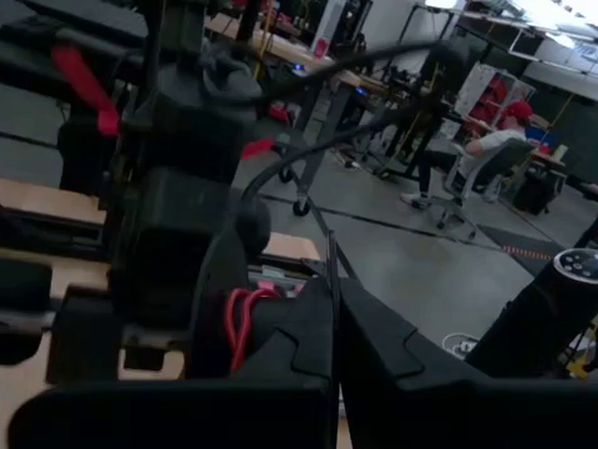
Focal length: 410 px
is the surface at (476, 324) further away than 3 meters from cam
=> no
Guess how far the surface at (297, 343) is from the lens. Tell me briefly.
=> Approximately 0.07 meters.
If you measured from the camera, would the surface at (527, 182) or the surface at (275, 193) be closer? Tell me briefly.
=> The surface at (275, 193), I think.
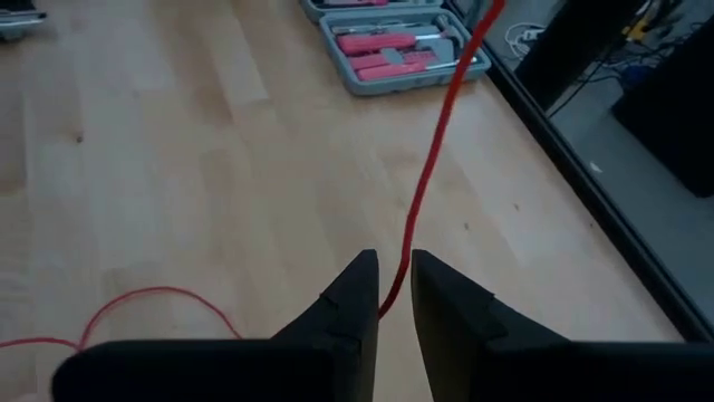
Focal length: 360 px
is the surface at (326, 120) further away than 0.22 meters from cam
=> yes
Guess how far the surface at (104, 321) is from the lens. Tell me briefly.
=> Approximately 0.26 meters.
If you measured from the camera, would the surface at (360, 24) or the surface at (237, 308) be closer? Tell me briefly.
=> The surface at (237, 308), I think.
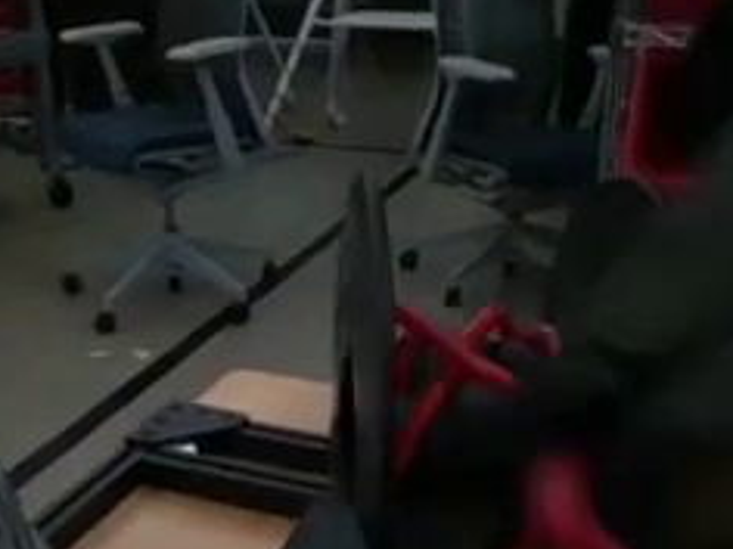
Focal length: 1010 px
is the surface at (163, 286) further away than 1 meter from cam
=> yes
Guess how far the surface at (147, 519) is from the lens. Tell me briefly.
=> Approximately 0.59 meters.
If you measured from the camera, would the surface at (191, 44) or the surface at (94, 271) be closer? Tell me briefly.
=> The surface at (191, 44), I think.
